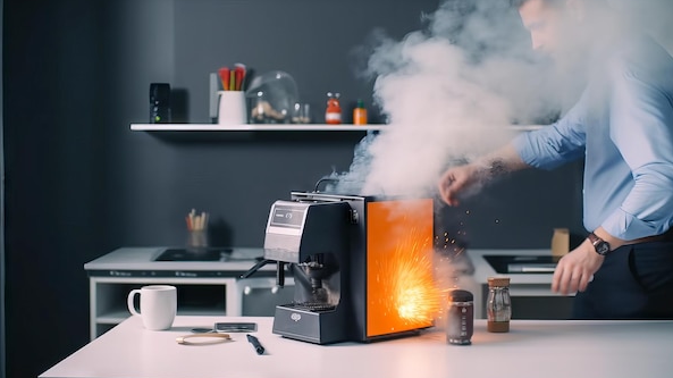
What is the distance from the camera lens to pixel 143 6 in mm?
4916

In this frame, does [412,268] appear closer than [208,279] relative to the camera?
Yes

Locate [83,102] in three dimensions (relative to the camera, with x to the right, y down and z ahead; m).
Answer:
(-1.40, -0.48, 4.91)

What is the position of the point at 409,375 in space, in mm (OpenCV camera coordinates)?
(158, 404, 1935)

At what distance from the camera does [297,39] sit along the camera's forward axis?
16.0ft

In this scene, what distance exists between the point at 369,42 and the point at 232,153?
97 centimetres

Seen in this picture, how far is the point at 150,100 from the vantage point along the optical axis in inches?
185

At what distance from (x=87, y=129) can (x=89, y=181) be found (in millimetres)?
282

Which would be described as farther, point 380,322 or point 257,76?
point 257,76

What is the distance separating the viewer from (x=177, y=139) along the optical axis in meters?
4.92

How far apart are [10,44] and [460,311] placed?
3.53m

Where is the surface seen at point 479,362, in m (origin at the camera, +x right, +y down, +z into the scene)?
(0.33, 0.40, 2.05)

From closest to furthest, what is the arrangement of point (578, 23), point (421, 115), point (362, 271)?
1. point (362, 271)
2. point (421, 115)
3. point (578, 23)

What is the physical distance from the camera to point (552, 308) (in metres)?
4.37

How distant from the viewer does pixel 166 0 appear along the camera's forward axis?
16.1ft

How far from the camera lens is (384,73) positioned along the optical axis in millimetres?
4626

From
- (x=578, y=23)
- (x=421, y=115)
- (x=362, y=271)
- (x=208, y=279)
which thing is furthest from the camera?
(x=208, y=279)

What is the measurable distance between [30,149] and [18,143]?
7cm

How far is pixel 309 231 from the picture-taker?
2265 millimetres

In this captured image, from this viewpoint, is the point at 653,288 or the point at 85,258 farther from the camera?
the point at 85,258

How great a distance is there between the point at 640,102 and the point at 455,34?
134cm

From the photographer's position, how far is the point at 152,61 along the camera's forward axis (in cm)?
491

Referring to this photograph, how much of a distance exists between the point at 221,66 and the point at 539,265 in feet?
6.58
